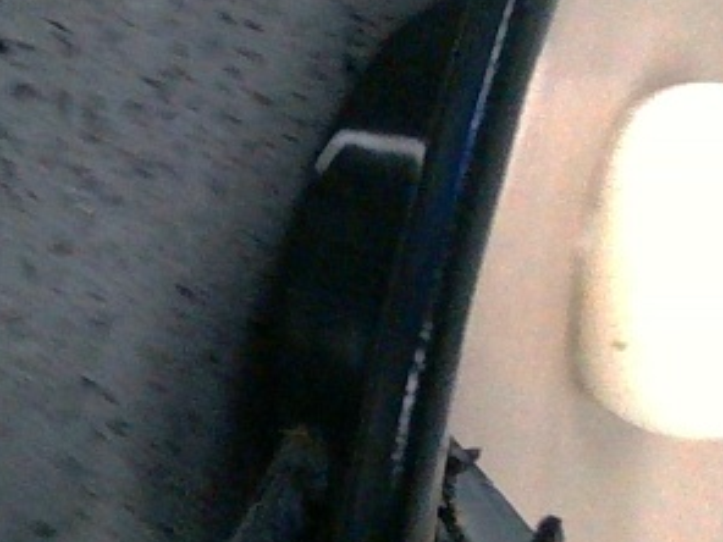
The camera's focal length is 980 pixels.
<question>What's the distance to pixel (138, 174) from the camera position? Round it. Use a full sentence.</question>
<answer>Seen from the camera, pixel (138, 174) lies at a depth of 11 centimetres.</answer>
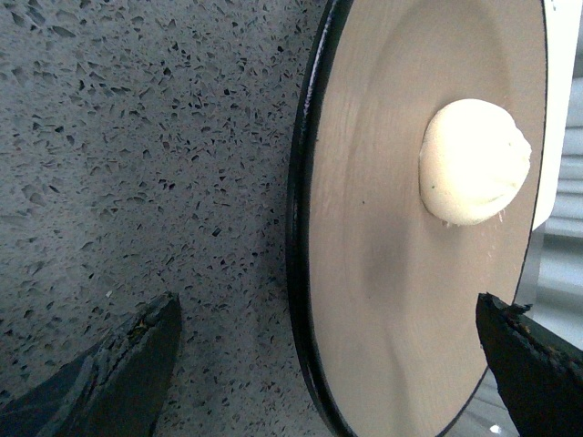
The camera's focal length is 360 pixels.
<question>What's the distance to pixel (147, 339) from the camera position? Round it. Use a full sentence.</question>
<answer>Seen from the camera, pixel (147, 339) lies at a depth of 8 centimetres.</answer>
